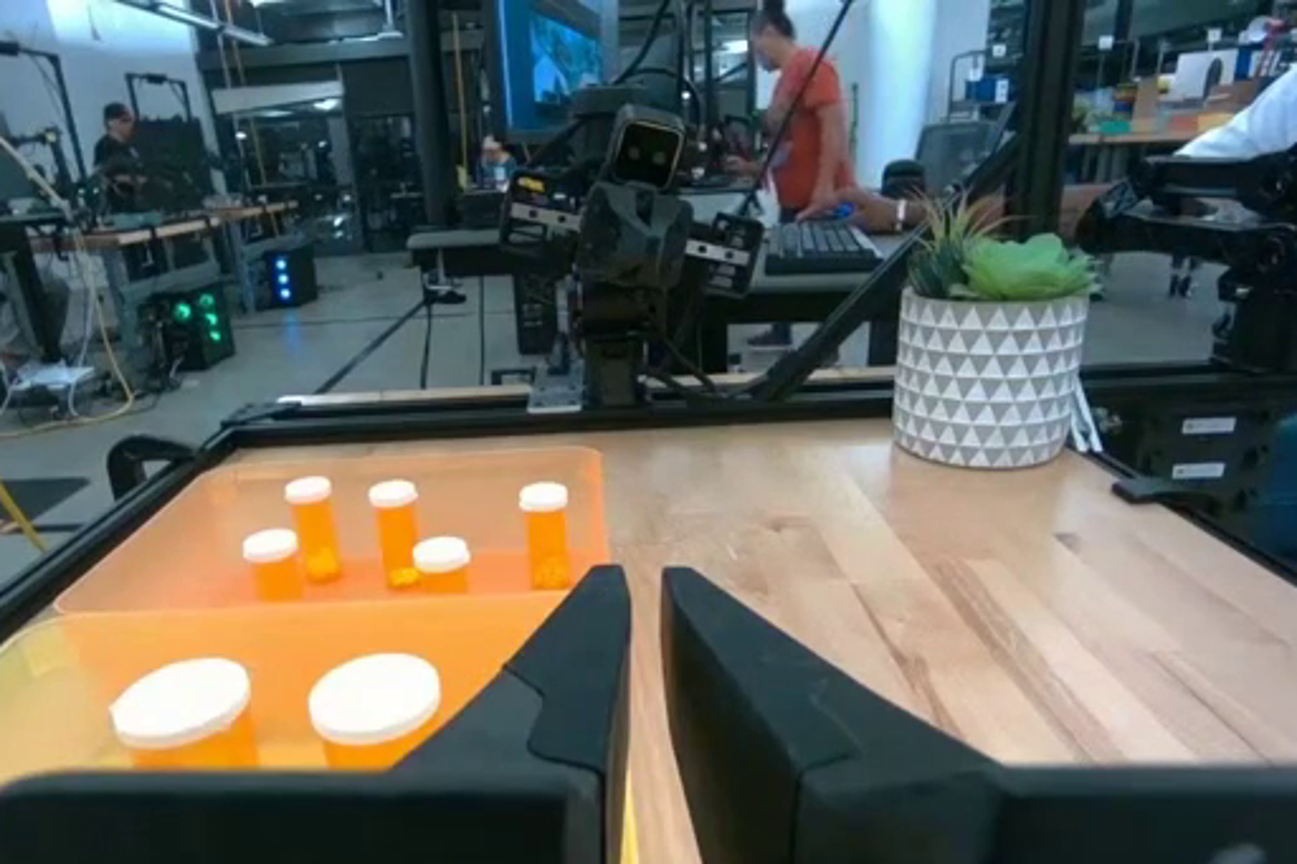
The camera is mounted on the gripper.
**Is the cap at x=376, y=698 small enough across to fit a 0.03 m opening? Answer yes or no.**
no

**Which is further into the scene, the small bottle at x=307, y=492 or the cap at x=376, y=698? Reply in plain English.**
It would be the small bottle.

